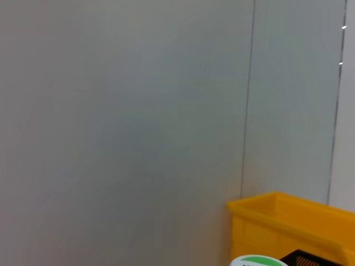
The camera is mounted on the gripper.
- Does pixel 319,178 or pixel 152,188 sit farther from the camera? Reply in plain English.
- Of the two, pixel 319,178 and pixel 152,188, the farther is pixel 319,178.
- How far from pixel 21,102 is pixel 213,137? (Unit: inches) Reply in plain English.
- Pixel 21,102 lies at a distance from pixel 213,137 of about 11.5 inches.
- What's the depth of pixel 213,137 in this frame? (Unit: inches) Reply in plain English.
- The distance between the lens and pixel 213,137 is 21.1 inches.
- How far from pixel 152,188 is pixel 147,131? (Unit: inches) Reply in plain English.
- From pixel 147,131 to pixel 152,188 it is 3.2 inches.
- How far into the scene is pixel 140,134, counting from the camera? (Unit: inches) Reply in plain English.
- The estimated depth of pixel 140,134 from the camera is 17.6 inches.
